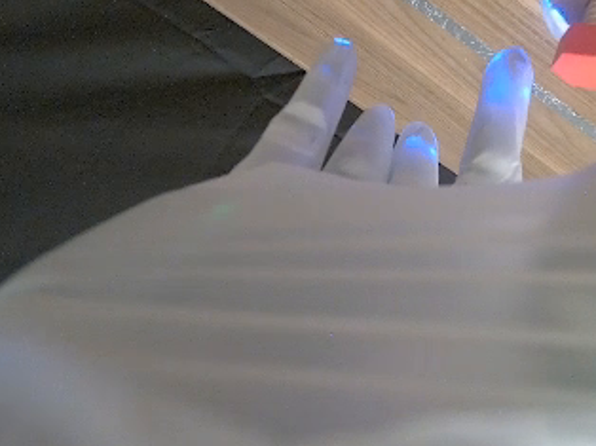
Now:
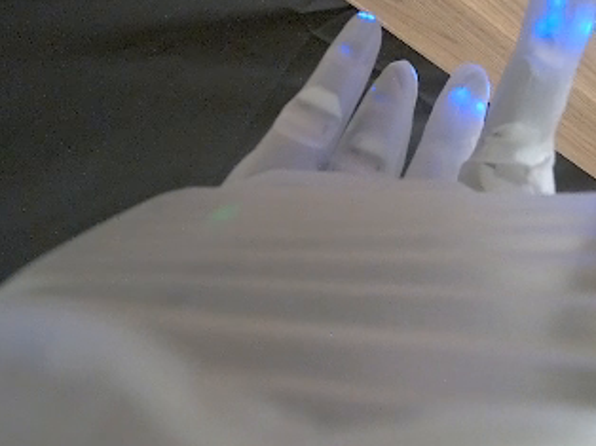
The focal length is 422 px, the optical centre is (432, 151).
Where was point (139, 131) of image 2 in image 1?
[69, 198]
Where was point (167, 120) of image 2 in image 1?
[103, 185]
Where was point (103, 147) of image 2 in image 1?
[25, 215]
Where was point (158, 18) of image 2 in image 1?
[100, 80]
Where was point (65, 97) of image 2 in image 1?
out of view
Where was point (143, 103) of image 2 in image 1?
[76, 167]
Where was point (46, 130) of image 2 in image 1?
out of view
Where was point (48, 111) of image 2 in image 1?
out of view
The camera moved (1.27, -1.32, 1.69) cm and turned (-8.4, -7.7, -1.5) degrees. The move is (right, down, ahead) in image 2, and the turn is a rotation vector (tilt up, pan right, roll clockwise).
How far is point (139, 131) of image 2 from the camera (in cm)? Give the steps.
In image 1: (69, 198)
Lens distortion: small
Without the rotation = (69, 198) rotated by (8.4, 7.7, 1.5) degrees = (159, 126)
Parallax in x = 159 - 139 = 20 px
Pixels from centre = 159 - 432 = -273 px
Depth = (focal length * move right - pixels from centre * move ahead) / parallax = (422 * 1.27 - (-273) * 1.69) / 20 = (535.94 - (-461.37)) / 20 = 997.31 / 20 = 49.9 cm
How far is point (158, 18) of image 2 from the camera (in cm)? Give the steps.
In image 1: (100, 80)
Lens distortion: small, but non-square pixels can throw off triangulation
Estimated depth: about 52.6 cm
